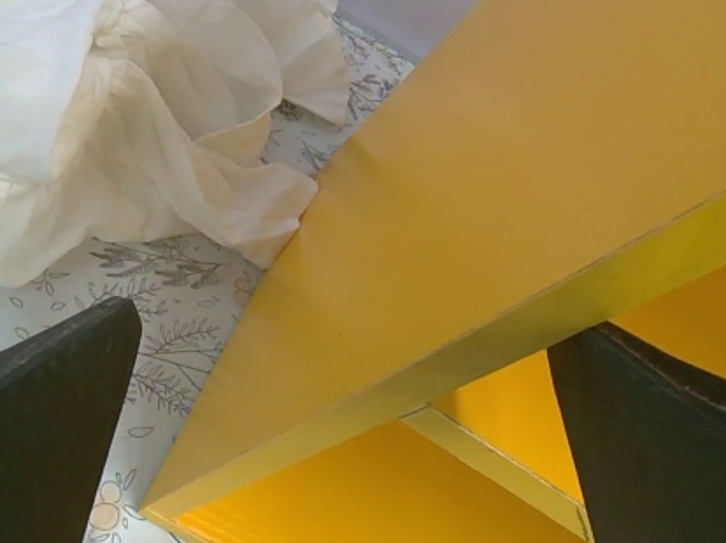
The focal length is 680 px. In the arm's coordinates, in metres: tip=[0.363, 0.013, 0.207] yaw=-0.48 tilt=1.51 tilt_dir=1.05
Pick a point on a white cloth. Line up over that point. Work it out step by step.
White cloth: pixel (53, 23)
Going straight down, the gripper lands at: (92, 503)
Offset right in the image ≈ -0.075 m
Offset up in the image ≈ 0.155 m
Image right, in the arm's axes = (cos(yaw), sin(yaw)) = (cos(-0.48), sin(-0.48)) = (0.887, -0.462)
Image up, in the arm's axes = (-sin(yaw), cos(yaw)) = (0.462, 0.887)
Move = offset right * image right + offset up * image up = -0.075 * (0.887, -0.462) + 0.155 * (0.462, 0.887) = (0.005, 0.172) m
New position = tip + move = (0.363, 0.013) + (0.005, 0.172) = (0.368, 0.185) m
Length of the move = sqrt(0.005^2 + 0.172^2) = 0.172 m
Lined up already (within 0.02 m)? 0.172 >= 0.02, so no
